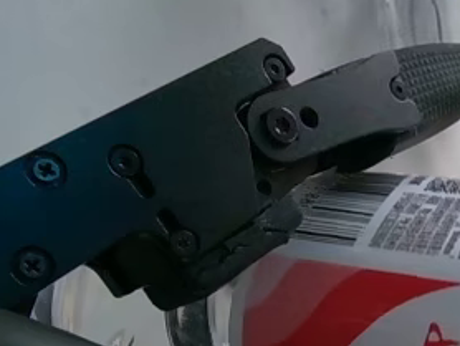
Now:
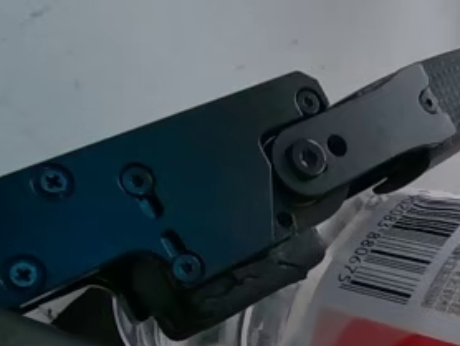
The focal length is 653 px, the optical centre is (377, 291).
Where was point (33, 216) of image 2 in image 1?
on the gripper
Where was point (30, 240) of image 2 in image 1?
on the gripper
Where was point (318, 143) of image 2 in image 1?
on the gripper
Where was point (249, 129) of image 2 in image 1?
on the gripper
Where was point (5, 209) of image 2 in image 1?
on the gripper
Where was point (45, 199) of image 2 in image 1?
on the gripper
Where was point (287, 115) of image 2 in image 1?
on the gripper
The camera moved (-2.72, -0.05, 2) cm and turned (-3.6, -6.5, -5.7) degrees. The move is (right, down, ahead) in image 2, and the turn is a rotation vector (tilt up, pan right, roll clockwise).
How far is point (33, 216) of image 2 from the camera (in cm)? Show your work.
In image 1: it moves with the camera, so can't triangulate
Depth ~ 6.9 cm
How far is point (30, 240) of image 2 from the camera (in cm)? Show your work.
In image 1: it moves with the camera, so can't triangulate
Depth ~ 6.9 cm
